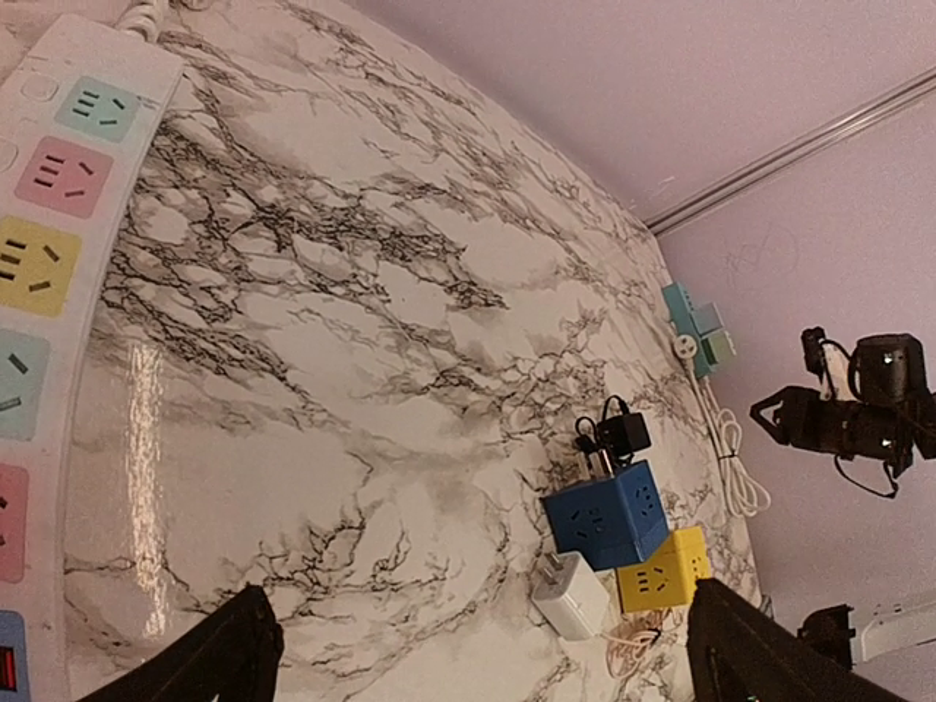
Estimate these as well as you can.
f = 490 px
(1) An arm moving in from the image's right side grabs the first object it reaches horizontally. Which is it, the power strip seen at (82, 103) or the blue cube socket seen at (609, 519)?
Solution: the blue cube socket
(2) Would a student be correct in claiming the camera is closer to the power strip than to the yellow cube socket seen at (658, 584)?
Solution: yes
(3) If only the left half of the picture were blacked out, would the blue cube socket seen at (609, 519) be mostly blacked out too?
Solution: no
(4) Starting at the camera, which would the arm touch after the longer straight move, the blue cube socket seen at (609, 519) or the power strip?
Solution: the blue cube socket
(5) Would the power strip survive a crop that discards everything to the right of the gripper?
Solution: yes
